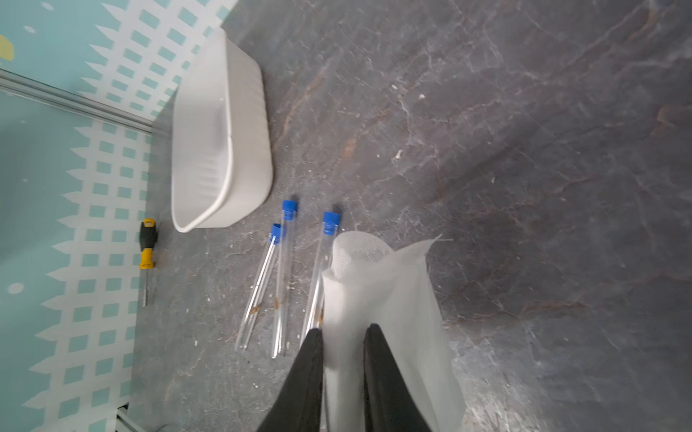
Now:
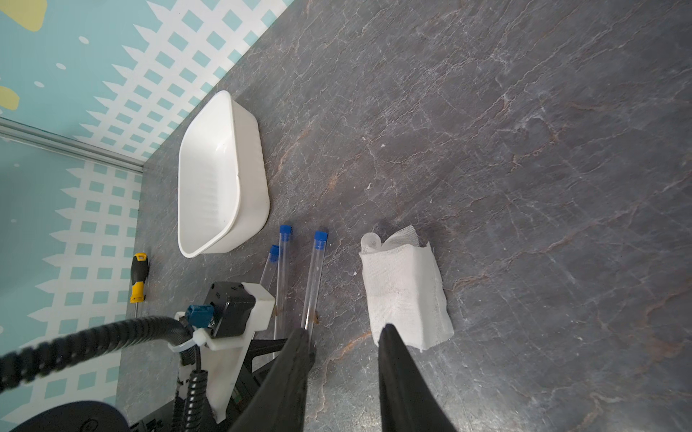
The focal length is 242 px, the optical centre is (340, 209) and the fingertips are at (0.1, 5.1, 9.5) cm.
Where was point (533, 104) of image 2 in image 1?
out of view
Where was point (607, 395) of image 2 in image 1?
out of view
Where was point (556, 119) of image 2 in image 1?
out of view
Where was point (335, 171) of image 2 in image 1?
[352, 133]
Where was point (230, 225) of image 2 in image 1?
[222, 198]
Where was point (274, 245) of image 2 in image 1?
[275, 224]
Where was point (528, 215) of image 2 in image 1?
[681, 214]
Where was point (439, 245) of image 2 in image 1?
[500, 247]
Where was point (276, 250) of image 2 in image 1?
[278, 231]
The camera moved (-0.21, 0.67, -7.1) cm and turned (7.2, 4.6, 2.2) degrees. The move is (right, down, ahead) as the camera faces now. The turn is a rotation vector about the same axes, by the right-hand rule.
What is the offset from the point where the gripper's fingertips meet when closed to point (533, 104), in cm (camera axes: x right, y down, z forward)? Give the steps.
Match in image 1: out of view, so can't triangulate
Depth ≈ 21.0 cm
Right of the camera ≈ 16.8 cm
Down from the camera ≈ -8.5 cm
Offset = (right, down, depth) - fingertips = (16.8, -8.5, 21.0) - (0.1, 5.1, 9.5) = (16.7, -13.6, 11.5) cm
Between the fingers? no
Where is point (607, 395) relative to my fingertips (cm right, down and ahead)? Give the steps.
Match in image 1: out of view, so can't triangulate
Depth ≈ 15.5 cm
Right of the camera ≈ 17.1 cm
Down from the camera ≈ 11.2 cm
Offset = (right, down, depth) - fingertips = (17.1, 11.2, 15.5) - (0.1, 5.1, 9.5) = (17.0, 6.1, 6.0) cm
Between the fingers? no
